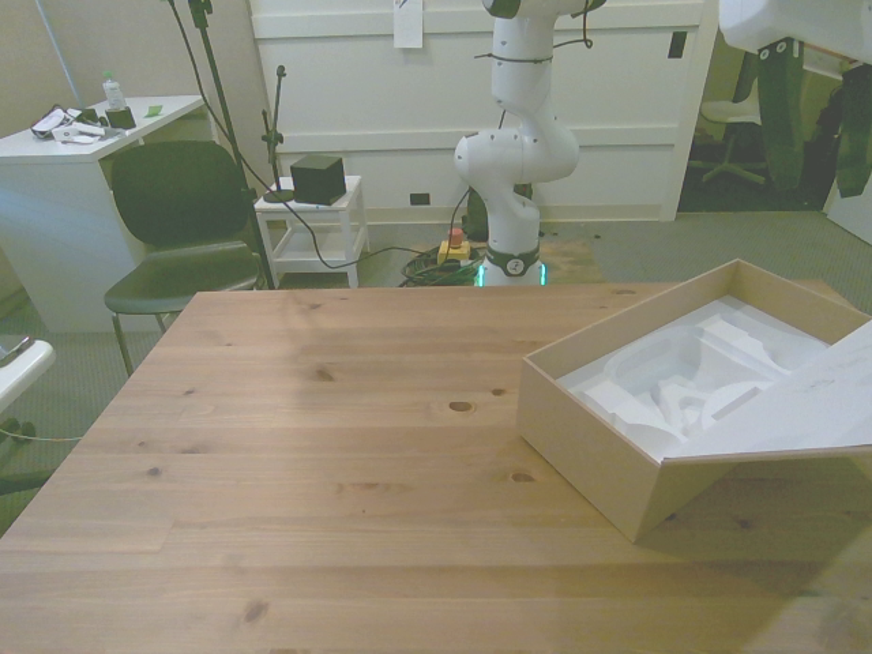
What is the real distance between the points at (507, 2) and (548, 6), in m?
0.07
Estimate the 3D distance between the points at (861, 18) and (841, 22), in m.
0.03
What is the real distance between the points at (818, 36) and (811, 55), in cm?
4.4
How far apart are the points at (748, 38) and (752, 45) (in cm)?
1.4
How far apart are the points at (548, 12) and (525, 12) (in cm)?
3.9
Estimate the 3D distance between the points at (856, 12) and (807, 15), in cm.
6.1
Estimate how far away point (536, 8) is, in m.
0.82
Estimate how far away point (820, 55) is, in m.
0.42
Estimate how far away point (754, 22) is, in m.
0.37
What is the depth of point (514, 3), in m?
0.80
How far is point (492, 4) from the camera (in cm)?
81.6
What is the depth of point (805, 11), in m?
0.37
